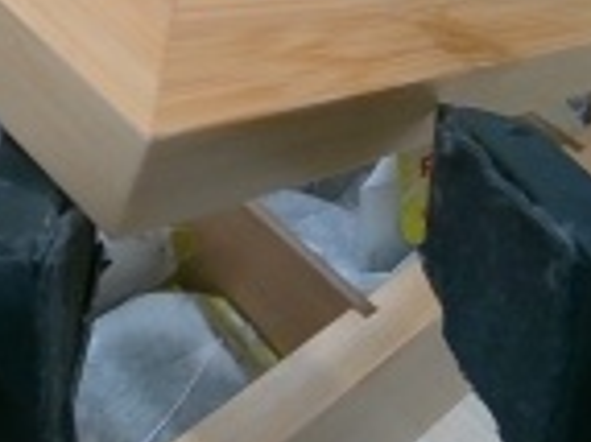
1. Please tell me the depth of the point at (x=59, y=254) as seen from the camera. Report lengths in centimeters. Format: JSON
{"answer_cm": 7.4}
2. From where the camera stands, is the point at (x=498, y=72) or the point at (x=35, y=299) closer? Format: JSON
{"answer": "point at (x=35, y=299)"}
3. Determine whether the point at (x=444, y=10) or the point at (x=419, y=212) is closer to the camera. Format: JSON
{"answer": "point at (x=444, y=10)"}
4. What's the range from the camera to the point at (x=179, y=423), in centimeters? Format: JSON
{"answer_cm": 18.0}
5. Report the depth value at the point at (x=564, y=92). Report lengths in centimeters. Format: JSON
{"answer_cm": 17.3}
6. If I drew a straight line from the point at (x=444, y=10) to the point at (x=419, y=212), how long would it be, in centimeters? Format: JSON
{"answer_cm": 7.7}
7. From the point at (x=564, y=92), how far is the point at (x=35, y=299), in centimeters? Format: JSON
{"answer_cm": 12.8}
